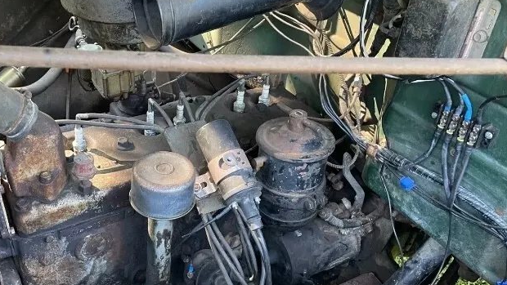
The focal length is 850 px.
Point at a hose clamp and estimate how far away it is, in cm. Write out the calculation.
Position in the image: (24, 120)
Opposite edges: (13, 140), (33, 101)
Size in pixels = √((33 - 13)² + (140 - 101)²) = 44 px
True size ≈ 6.1 cm
Distance = focal length · true size / size in pixels = 850 · 6.1 / 44 = 117.8 cm
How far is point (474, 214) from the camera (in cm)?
124.1
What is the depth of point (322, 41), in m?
1.441
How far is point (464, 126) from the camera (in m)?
1.234
